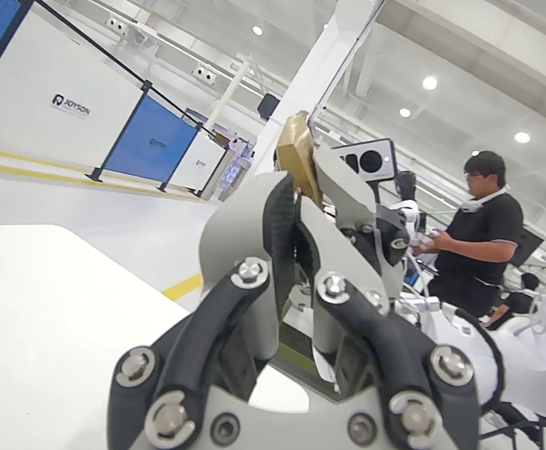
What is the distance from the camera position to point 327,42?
3499 mm

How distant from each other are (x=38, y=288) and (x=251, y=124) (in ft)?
19.012

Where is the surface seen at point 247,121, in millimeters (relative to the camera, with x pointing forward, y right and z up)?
(5941, -478, 1925)

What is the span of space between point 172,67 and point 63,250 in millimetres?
6412

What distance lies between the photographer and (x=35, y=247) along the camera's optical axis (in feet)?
1.828

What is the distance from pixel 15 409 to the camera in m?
0.305

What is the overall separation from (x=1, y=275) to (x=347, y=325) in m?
0.534

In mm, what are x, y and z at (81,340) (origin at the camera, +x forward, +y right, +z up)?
(434, -244, -146)

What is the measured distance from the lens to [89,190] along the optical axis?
2973 millimetres

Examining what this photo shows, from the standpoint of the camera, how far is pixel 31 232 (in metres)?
0.593

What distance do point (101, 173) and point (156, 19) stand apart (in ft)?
13.183

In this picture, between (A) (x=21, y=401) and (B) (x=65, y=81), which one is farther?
(B) (x=65, y=81)

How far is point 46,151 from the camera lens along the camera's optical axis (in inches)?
107.89

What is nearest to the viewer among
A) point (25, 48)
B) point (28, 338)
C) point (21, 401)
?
point (21, 401)

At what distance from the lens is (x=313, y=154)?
0.139 m

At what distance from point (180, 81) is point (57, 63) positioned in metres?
4.064

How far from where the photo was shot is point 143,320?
21.52 inches

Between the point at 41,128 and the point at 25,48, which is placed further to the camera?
the point at 41,128

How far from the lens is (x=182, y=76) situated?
605.4cm

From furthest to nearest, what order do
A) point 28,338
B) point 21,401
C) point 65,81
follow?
point 65,81 > point 28,338 > point 21,401

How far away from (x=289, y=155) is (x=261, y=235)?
0.041 m

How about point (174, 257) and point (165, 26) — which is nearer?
point (174, 257)

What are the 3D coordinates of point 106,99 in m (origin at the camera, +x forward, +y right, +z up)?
(2.928, -1.501, 1.125)
